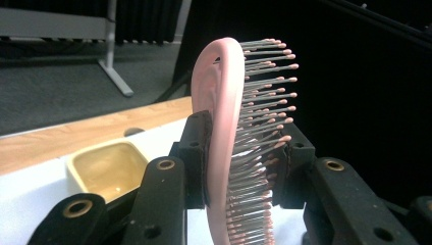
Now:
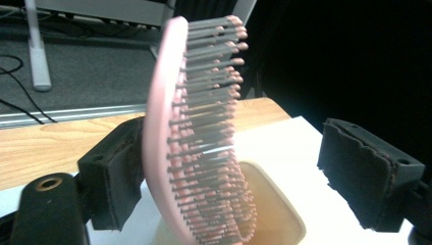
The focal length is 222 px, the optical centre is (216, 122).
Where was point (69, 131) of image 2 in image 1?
[4, 145]
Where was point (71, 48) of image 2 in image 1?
[12, 71]
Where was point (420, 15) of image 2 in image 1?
[315, 14]
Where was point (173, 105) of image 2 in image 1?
moved
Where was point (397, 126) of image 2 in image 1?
[316, 105]
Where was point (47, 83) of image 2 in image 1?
out of view
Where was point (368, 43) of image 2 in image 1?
[285, 38]
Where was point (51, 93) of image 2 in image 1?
out of view
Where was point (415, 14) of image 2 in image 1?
[312, 13]
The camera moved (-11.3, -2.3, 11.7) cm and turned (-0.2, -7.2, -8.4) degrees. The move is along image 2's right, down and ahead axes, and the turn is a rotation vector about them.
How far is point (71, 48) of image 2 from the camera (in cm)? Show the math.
In image 1: (12, 71)
Lens distortion: small
Without the rotation = (12, 71) rotated by (0.2, 7.2, 8.4) degrees = (67, 50)
Parallax in x = 67 - 71 = -4 px, too small to triangulate
Depth ≈ 138.4 cm
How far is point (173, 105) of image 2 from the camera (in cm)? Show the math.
In image 1: it moved, so can't triangulate
Depth ≈ 6.4 cm
